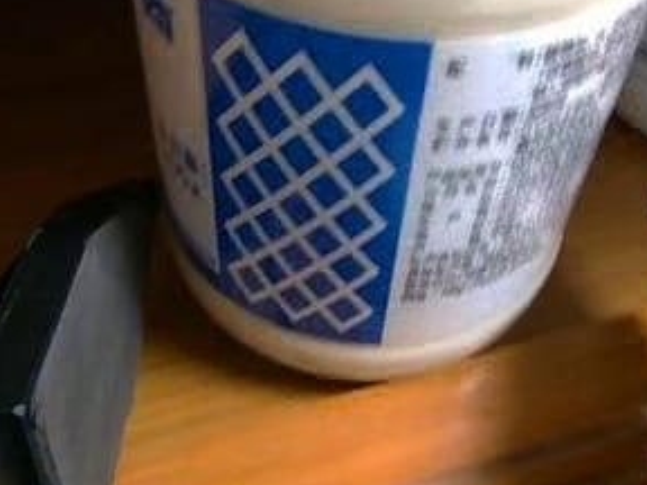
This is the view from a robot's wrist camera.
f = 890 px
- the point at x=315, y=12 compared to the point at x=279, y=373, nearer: point at x=315, y=12
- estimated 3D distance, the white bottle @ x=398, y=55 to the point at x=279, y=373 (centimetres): 6.0
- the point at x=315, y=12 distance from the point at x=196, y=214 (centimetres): 3.8
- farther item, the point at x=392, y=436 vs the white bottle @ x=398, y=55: point at x=392, y=436
